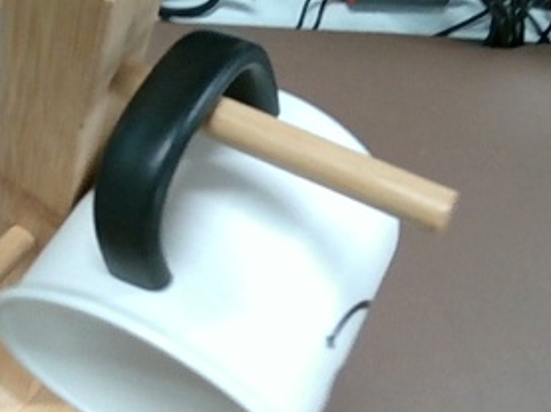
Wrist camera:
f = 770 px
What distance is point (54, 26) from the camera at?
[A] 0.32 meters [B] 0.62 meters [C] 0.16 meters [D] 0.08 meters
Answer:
[C] 0.16 meters
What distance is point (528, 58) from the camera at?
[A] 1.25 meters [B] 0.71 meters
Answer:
[B] 0.71 meters
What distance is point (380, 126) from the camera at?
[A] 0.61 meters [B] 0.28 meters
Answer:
[A] 0.61 meters
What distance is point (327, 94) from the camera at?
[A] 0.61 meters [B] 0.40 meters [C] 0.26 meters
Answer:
[A] 0.61 meters
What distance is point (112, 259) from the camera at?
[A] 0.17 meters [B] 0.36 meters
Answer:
[A] 0.17 meters
